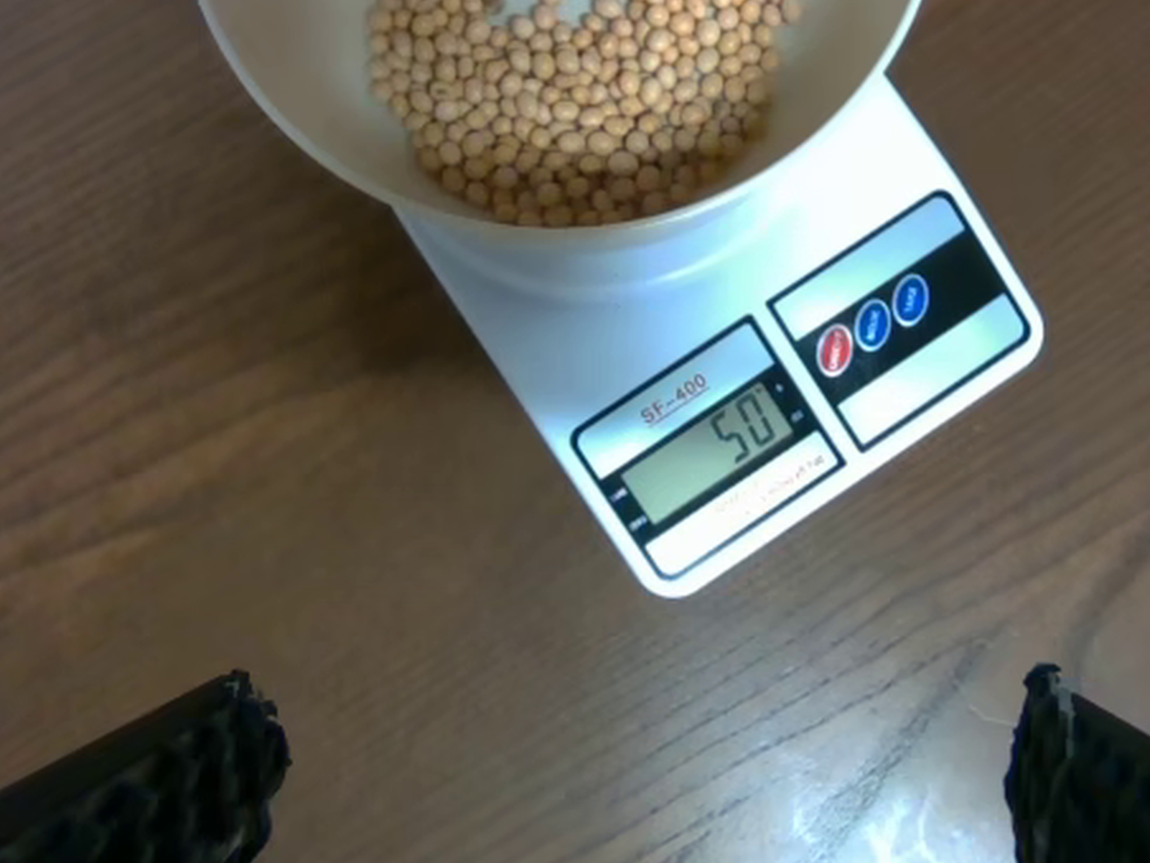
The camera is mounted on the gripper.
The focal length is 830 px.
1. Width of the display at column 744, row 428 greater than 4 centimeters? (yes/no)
no
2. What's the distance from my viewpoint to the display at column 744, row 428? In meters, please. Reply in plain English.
The display at column 744, row 428 appears at a camera distance of 0.253 meters.
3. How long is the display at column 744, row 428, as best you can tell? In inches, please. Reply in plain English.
The maximum extent of the display at column 744, row 428 is roughly 2.0 inches.
